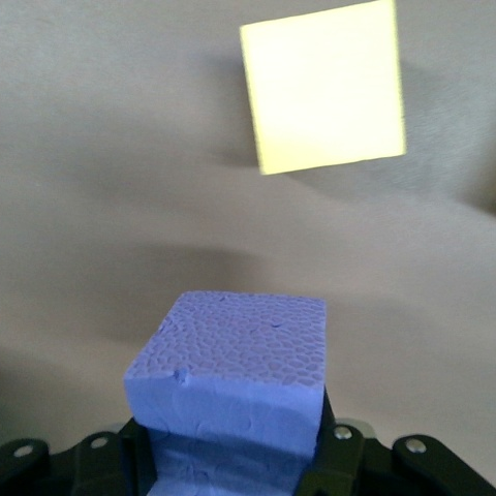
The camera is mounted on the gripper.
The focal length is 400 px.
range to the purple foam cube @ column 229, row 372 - 4 inches
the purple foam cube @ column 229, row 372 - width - 2 inches
